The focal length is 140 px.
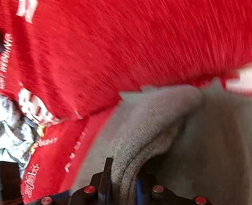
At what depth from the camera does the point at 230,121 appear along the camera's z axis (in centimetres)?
12.9

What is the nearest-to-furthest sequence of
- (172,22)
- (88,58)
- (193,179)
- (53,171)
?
(193,179) < (172,22) < (88,58) < (53,171)

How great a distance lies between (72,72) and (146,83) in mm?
151

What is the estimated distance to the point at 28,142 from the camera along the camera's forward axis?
637 millimetres

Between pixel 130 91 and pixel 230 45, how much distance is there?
18.6 centimetres

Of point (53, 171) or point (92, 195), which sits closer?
point (92, 195)

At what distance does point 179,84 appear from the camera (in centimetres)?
21.0

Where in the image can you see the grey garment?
(206, 144)

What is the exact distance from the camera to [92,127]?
15.28 inches

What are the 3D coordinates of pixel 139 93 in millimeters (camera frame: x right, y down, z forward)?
(23, -16, 245)

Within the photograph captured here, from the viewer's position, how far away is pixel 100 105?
1.093 feet

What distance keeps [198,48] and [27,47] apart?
15.87 inches

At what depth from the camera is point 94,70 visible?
241mm

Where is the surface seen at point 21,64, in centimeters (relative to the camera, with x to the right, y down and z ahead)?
(-32.8, -13.5, 34.8)

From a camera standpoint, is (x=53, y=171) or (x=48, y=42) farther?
(x=53, y=171)

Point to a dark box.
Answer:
(3, 181)

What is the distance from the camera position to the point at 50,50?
0.263m

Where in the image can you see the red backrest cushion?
(137, 38)

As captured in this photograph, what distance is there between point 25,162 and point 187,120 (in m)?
0.874

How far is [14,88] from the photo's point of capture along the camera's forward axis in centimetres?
58.0
